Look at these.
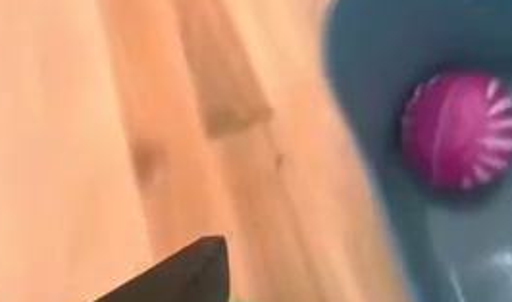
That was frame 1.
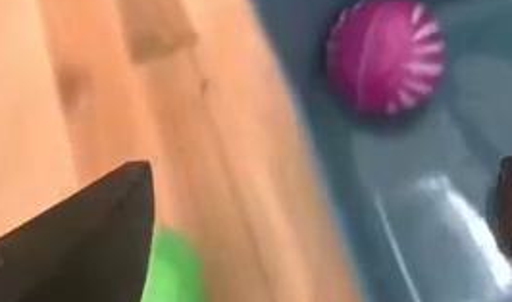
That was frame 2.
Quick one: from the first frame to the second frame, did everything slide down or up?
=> up
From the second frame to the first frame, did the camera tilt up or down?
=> up
